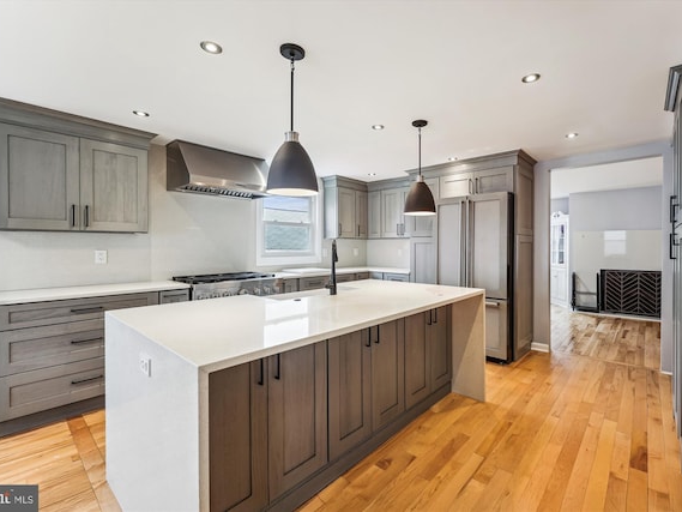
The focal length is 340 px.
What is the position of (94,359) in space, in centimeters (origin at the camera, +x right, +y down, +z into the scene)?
(-194, 81, 270)

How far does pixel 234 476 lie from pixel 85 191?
2641mm

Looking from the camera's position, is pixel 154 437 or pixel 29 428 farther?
pixel 29 428

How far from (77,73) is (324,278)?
3117mm

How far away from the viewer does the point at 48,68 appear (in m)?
2.04

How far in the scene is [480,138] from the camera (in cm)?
337

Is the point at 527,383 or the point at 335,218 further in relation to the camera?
the point at 335,218

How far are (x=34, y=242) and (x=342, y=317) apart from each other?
274 centimetres

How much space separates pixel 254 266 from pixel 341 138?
1954 mm

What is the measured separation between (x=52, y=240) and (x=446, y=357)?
137 inches

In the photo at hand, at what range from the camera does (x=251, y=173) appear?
3787 millimetres

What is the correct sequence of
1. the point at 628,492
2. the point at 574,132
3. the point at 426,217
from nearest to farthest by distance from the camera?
1. the point at 628,492
2. the point at 574,132
3. the point at 426,217

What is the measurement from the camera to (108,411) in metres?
1.80

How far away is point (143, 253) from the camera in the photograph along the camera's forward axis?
339cm

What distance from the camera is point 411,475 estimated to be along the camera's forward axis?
196 cm

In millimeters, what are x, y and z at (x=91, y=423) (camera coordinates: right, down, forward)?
(-1865, 1255, 2565)

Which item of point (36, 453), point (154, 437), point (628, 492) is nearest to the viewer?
point (154, 437)

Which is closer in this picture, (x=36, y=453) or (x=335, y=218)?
(x=36, y=453)

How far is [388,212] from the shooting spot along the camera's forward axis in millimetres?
5453

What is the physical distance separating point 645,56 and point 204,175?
3.39 m

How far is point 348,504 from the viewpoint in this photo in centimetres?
174

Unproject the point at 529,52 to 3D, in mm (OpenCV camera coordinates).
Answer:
(1039, -1126, 1906)

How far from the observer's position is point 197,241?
380 centimetres
